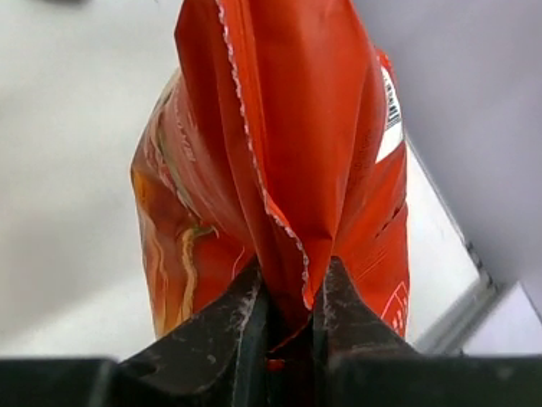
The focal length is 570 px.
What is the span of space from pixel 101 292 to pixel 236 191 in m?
0.374

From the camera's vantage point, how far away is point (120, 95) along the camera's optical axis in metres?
0.537

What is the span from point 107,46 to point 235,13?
1.600 ft

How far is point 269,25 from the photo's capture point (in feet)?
0.334

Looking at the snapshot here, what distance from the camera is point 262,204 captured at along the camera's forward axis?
0.108 metres

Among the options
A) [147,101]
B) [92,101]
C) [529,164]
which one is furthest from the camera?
[529,164]

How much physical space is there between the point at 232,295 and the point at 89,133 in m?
0.430

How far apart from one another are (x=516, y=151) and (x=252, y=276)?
700mm

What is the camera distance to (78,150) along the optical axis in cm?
49.5

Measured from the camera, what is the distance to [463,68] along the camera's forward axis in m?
0.744

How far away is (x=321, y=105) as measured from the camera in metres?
0.109

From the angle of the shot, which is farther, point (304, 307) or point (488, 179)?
point (488, 179)

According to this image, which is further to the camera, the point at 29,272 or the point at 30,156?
the point at 30,156

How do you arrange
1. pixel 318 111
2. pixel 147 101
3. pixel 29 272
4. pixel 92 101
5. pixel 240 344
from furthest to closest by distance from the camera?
pixel 147 101
pixel 92 101
pixel 29 272
pixel 318 111
pixel 240 344

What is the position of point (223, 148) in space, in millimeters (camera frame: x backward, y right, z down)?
(-118, -10, -11)

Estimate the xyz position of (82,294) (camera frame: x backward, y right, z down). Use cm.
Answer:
(-45.5, -14.7, 7.1)

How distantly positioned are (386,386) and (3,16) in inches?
21.59

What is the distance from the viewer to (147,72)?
22.20 inches

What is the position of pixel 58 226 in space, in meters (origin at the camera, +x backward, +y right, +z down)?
(-0.463, -0.168, 0.018)

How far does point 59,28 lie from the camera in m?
0.525

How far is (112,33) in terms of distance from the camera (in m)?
0.556

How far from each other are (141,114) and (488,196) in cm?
49.8

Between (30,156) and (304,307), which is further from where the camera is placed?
(30,156)
